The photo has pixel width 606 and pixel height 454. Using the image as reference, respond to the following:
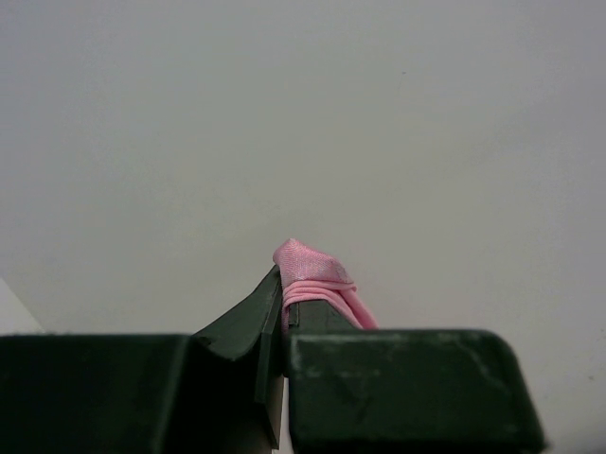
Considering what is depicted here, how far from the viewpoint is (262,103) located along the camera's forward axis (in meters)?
0.473

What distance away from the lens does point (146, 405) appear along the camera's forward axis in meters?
0.029

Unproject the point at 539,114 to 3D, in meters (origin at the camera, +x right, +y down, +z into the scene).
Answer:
(0.292, -0.147, 0.457)

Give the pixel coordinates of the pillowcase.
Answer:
(308, 265)

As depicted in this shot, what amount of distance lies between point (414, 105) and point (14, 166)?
54.7cm

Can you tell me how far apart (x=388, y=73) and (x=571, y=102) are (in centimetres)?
22.8

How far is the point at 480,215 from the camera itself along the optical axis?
50.5 centimetres

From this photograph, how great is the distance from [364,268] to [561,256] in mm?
281

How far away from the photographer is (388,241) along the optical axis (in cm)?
52.3

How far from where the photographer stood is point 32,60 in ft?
1.519

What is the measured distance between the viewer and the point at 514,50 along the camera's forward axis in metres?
0.435

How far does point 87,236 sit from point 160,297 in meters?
0.138

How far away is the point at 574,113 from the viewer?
0.454 metres

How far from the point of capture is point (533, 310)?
1.815ft

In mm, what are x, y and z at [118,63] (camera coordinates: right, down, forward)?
(-237, -214, 464)
